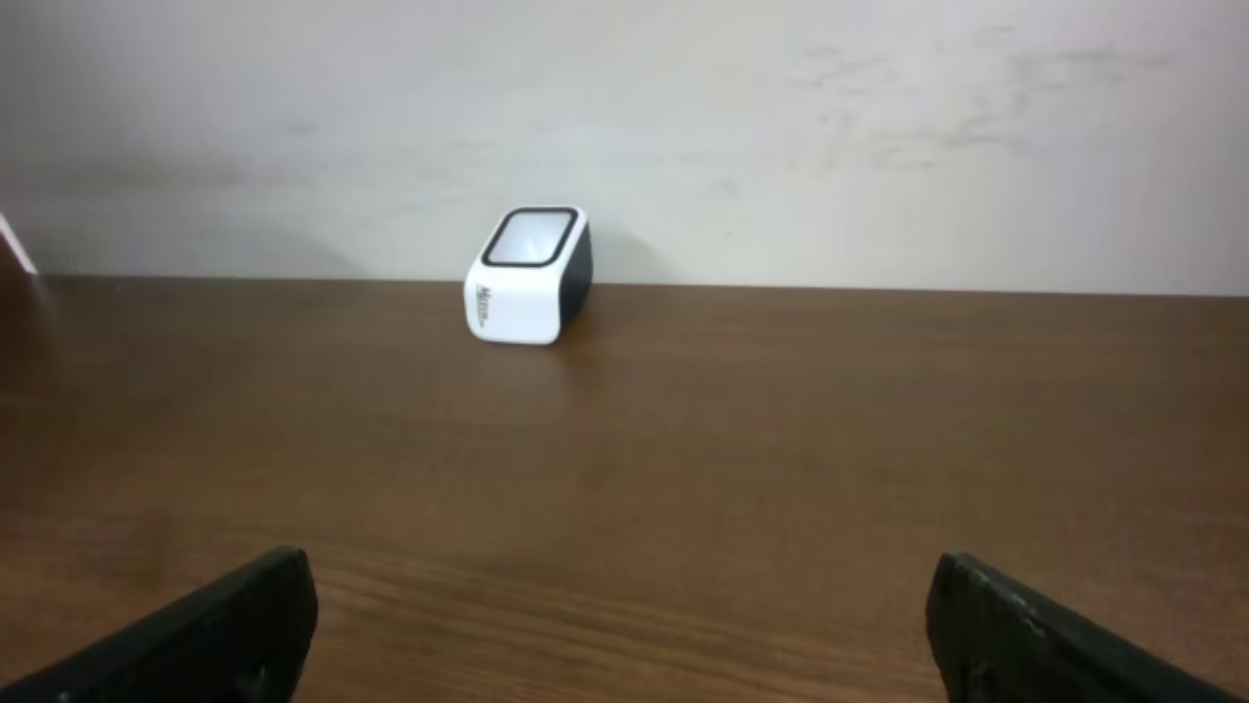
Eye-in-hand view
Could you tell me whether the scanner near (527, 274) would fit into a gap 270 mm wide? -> Yes.
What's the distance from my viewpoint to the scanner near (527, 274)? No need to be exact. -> Close to 0.54 m.
